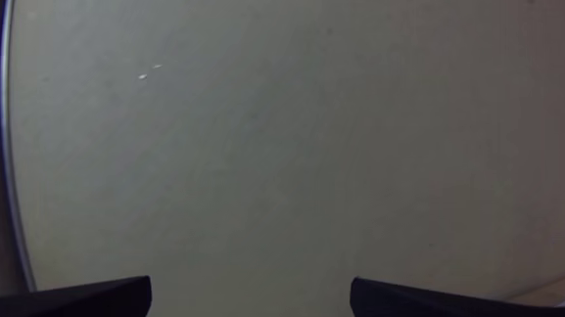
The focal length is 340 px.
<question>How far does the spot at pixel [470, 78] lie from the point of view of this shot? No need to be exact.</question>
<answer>Around 22in</answer>
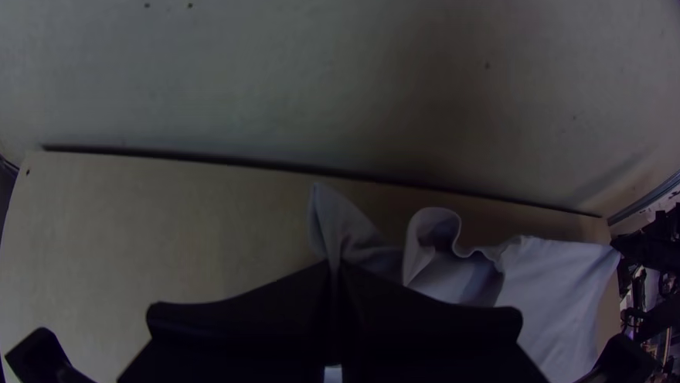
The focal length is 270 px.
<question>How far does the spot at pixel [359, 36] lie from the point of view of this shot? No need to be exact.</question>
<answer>Around 6in</answer>
